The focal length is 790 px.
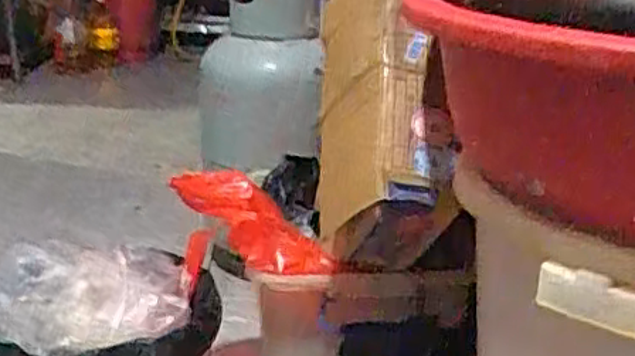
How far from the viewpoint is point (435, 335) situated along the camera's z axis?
3.992 feet

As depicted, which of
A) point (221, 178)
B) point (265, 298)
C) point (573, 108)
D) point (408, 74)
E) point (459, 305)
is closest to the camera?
point (573, 108)

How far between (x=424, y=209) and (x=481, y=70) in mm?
256

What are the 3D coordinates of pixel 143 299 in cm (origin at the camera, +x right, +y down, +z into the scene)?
(-23.4, 16.5, 108.0)

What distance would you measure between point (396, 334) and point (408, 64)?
17.45 inches

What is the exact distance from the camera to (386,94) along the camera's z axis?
109.1cm

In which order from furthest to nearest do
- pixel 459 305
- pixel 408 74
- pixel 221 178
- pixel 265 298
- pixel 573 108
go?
pixel 265 298, pixel 221 178, pixel 459 305, pixel 408 74, pixel 573 108

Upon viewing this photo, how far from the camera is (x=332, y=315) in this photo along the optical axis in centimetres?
135.5

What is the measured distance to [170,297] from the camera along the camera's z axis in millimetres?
1108

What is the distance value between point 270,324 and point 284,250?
0.27m

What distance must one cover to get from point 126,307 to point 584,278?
24.62 inches

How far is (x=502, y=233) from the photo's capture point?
3.374ft

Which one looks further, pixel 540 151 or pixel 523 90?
pixel 540 151

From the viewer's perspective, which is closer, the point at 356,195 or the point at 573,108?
the point at 573,108

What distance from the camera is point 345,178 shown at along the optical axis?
136.3 centimetres

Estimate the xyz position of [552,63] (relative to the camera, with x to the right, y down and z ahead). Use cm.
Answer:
(21.1, -10.3, 70.8)

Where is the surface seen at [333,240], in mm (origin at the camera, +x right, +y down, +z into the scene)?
(26, 97, 1236)

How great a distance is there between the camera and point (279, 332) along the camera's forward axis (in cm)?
145.8

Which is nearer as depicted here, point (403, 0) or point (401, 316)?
point (403, 0)

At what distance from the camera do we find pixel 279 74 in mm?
1778

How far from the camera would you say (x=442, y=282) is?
3.823 feet

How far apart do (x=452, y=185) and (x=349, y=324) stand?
0.41m

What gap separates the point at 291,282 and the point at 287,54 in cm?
63.8
